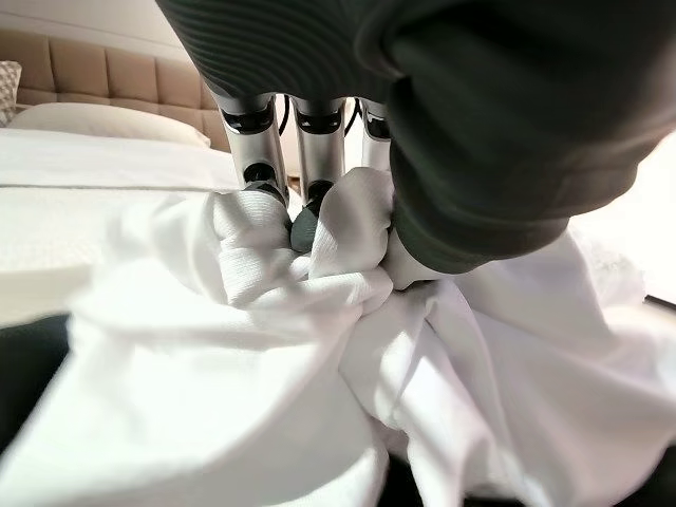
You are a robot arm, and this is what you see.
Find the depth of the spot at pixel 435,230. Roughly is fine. The z-distance from the camera to the spot at pixel 435,230 is 75 mm.
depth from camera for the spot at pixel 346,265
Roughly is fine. The z-distance from the camera to the spot at pixel 346,265 is 84 mm.
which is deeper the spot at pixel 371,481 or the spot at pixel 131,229 Depth comparison of the spot at pixel 371,481 and the spot at pixel 131,229: the farther is the spot at pixel 131,229.
